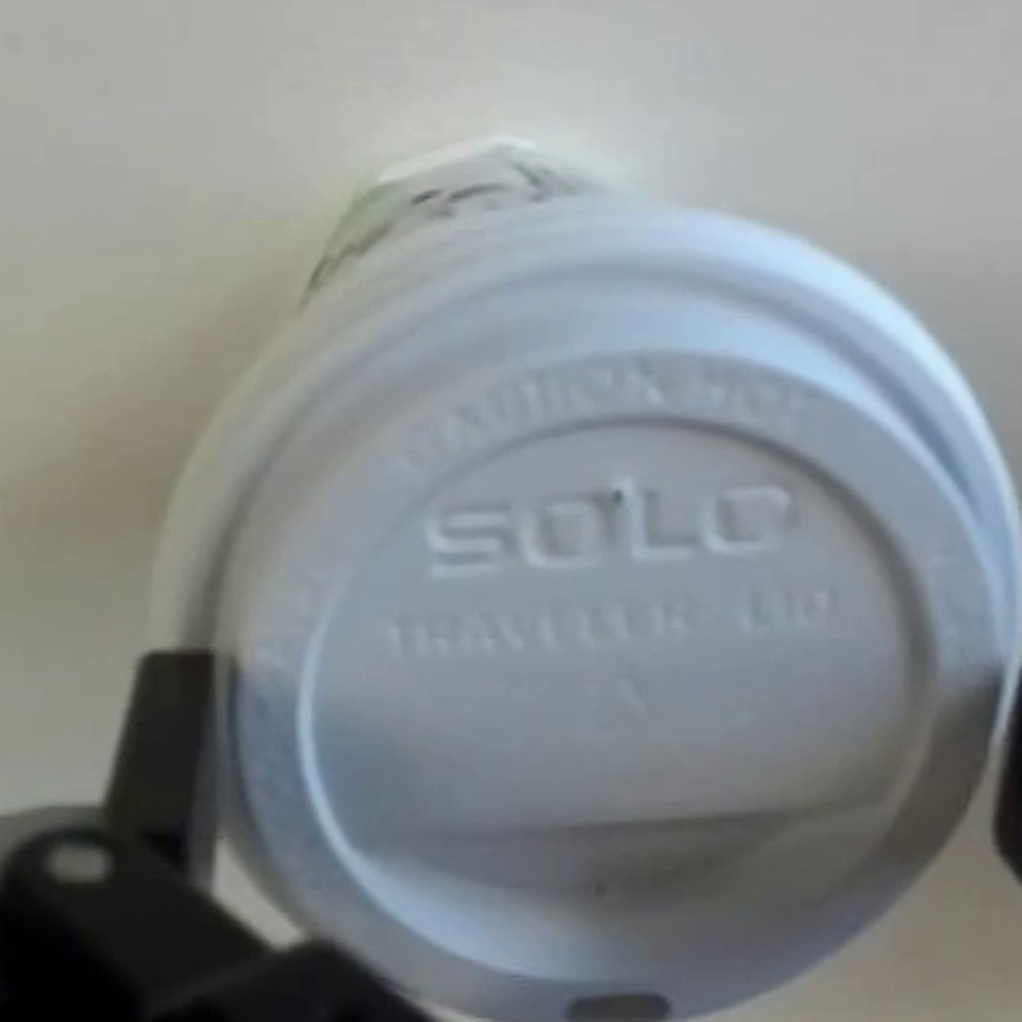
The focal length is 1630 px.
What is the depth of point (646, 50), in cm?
27.0
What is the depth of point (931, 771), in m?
0.166
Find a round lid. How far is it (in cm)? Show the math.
Pixel: (617, 635)
Edges: (238, 380), (950, 838)
Span in the image = sqrt((950 - 238)^2 + (838 - 380)^2) = 847 px
True span: about 8.7 cm
Depth = focal length * true span / span in the image = 1630 * 8.7 / 847 = 16.7 cm
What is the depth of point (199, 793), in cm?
13.2
